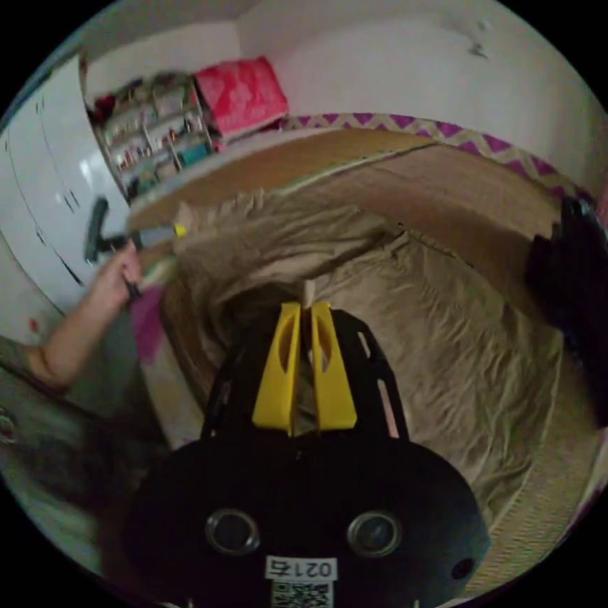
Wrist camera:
How far does the camera sit from the light brown pants at 420,326?
a. 17.8 cm
b. 28.0 cm
b

Estimate depth: the spot at pixel 254,196.
a. 38.8 cm
b. 96.2 cm
c. 61.1 cm
c

the depth at the spot at pixel 428,160?
a. 79.5 cm
b. 123.5 cm
c. 191.8 cm
d. 51.1 cm
a

Given the spot at pixel 391,193 and the spot at pixel 359,272, return the one closer to the camera.
a. the spot at pixel 391,193
b. the spot at pixel 359,272
b

Quick check: how far is the light brown pants at 420,326 from the spot at pixel 254,196?
a. 16.5 cm
b. 32.3 cm
c. 63.2 cm
c

